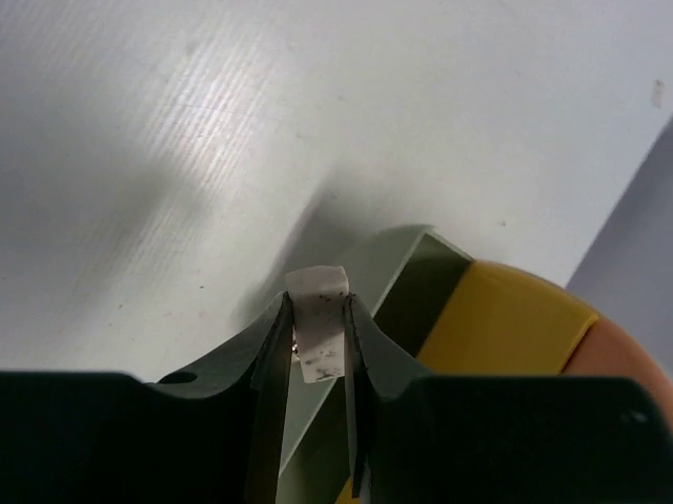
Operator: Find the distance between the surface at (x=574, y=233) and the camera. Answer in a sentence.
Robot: The distance between the camera and the surface at (x=574, y=233) comes out to 48.6 cm.
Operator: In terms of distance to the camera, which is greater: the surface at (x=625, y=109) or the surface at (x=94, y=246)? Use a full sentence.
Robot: Measured from the camera, the farther of the surface at (x=625, y=109) and the surface at (x=94, y=246) is the surface at (x=625, y=109).
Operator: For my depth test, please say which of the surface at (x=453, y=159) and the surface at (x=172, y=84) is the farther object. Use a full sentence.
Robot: Comparing how far the surface at (x=453, y=159) and the surface at (x=172, y=84) are from the camera, the farther is the surface at (x=453, y=159).
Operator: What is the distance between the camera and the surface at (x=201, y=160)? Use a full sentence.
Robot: The surface at (x=201, y=160) appears at a camera distance of 25.6 cm.
